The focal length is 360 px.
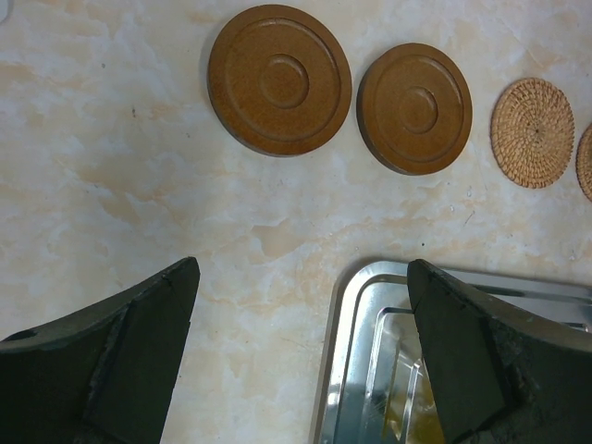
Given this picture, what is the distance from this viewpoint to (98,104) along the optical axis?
23.8 cm

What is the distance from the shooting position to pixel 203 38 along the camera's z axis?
0.257m

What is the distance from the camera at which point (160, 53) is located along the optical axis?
24.9 centimetres

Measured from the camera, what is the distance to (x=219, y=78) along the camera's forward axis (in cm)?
25.2

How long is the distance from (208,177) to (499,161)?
0.885 ft

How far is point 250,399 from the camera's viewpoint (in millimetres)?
280

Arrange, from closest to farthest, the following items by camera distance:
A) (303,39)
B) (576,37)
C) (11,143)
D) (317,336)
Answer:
(11,143) → (303,39) → (317,336) → (576,37)

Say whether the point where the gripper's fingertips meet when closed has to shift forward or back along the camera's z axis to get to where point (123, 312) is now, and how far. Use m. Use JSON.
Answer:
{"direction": "back", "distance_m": 0.058}

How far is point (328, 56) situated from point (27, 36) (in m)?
0.201

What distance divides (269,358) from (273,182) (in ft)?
0.451

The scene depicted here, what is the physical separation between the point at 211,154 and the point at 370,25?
0.170m

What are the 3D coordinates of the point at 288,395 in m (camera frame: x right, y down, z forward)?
(-0.010, 0.139, 0.289)

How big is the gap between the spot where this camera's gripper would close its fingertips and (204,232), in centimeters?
13.5

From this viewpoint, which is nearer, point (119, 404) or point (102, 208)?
point (119, 404)

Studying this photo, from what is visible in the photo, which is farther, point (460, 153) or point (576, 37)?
point (576, 37)

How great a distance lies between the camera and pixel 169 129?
9.96 inches

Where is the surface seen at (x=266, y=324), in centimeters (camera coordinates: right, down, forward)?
(-2.6, 7.9, 28.1)

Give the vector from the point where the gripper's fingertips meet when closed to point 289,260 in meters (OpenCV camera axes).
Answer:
(-0.010, 0.011, 0.135)

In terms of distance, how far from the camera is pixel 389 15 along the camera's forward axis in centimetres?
30.2

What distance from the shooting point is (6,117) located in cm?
22.3

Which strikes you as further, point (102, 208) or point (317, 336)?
point (317, 336)

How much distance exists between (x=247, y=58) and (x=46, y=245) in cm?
18.5

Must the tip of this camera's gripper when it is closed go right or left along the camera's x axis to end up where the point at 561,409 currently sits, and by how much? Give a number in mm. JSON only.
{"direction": "right", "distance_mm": 44}

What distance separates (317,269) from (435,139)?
0.151 metres

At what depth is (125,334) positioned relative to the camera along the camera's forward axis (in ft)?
0.297

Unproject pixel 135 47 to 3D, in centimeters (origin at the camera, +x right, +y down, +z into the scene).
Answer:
(-11.3, -11.9, 24.4)

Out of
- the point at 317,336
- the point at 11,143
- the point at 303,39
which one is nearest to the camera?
the point at 11,143
